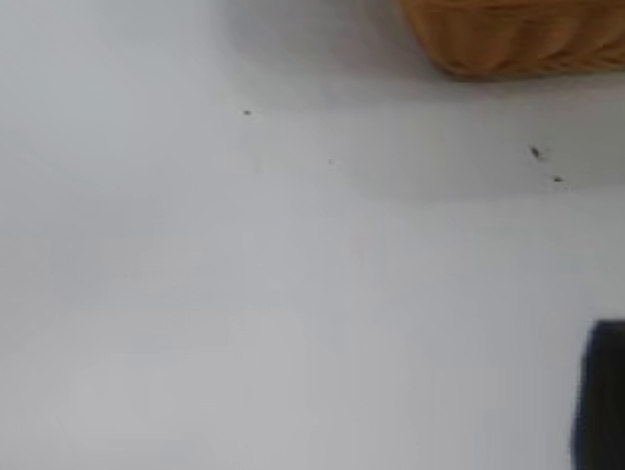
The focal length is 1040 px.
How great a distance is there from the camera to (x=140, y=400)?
401 mm

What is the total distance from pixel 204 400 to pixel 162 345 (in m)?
0.03

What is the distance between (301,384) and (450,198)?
0.366ft

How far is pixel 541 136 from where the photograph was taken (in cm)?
48.3

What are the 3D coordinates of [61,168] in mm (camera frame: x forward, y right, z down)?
(468, -115, -30)

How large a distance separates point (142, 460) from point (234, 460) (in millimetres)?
34

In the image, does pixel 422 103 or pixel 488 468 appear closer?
pixel 488 468

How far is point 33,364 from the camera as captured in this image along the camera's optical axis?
410 mm

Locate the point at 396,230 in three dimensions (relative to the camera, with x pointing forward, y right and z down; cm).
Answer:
(45.0, 3.5, -0.2)

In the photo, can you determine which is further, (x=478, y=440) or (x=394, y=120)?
(x=394, y=120)

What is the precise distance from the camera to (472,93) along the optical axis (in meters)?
0.50

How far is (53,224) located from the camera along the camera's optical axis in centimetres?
44.9

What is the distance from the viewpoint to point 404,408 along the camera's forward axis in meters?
0.40

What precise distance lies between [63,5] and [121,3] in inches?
1.22

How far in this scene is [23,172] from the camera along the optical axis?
0.47 m

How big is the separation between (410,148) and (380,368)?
11.4 centimetres

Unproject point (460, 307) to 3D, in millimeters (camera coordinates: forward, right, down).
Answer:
(429, 59, 29)

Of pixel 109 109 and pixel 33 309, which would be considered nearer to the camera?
pixel 33 309

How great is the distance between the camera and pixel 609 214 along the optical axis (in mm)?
458

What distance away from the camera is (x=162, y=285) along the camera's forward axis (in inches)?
17.02
